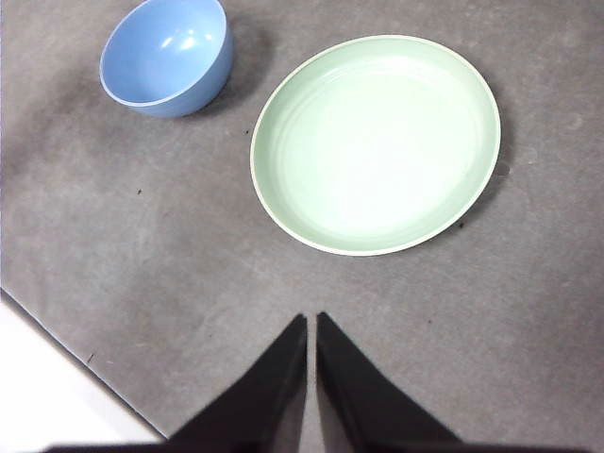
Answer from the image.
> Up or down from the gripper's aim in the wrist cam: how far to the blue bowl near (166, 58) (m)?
0.07 metres up.
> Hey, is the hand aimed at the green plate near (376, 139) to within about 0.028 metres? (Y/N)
N.
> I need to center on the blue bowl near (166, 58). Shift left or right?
Left.
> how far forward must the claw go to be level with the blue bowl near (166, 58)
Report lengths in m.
0.39 metres.
